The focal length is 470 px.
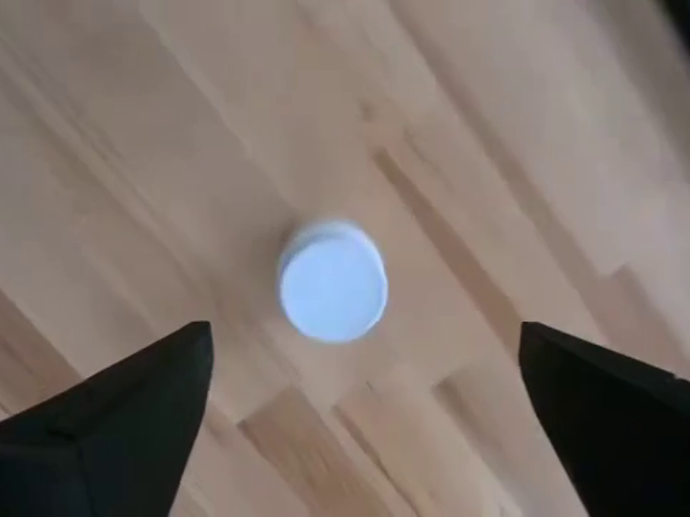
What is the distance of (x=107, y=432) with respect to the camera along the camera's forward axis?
63mm

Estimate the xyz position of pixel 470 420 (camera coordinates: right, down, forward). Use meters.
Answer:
(0.065, 0.084, 0.243)

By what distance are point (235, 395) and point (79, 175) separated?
5.08 inches

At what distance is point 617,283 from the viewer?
0.234 m

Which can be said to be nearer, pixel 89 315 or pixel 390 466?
pixel 89 315

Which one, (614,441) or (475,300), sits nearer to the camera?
(614,441)

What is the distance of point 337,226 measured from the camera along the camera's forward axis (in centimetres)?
21.9

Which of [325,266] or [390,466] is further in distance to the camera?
[390,466]

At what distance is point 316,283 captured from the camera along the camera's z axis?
0.154 meters

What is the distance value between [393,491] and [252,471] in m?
0.076

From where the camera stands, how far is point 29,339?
0.222 metres

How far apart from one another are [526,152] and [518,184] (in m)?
0.015

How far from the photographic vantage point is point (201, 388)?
0.098 metres

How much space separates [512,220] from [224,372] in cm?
15.9

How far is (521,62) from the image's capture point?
0.697ft

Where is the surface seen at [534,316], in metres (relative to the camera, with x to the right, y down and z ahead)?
(0.094, 0.029, 0.235)

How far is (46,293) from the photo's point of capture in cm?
21.9

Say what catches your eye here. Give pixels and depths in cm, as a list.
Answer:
- whitish white-capped pill bottle (332, 282): 15.4 cm
